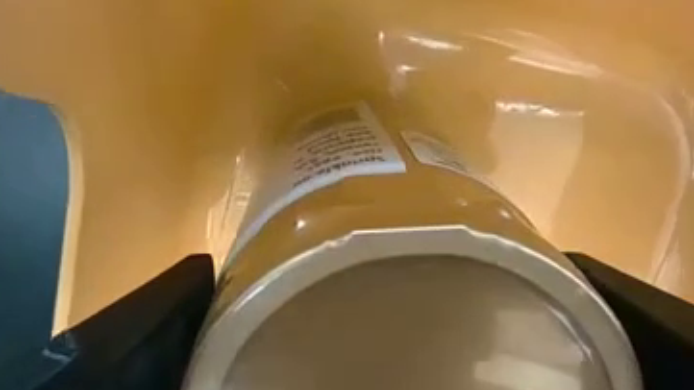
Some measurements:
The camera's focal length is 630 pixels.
Point (371, 50) or point (47, 377): which one is farther away from the camera?
a. point (371, 50) b. point (47, 377)

a

Estimate the distance between the camera and point (298, 223).
a. 0.136 m b. 0.082 m

b

How far would I have to move to get from point (371, 50) to point (47, 377) in a straight line?
a. 0.057 m b. 0.116 m c. 0.239 m d. 0.490 m

b

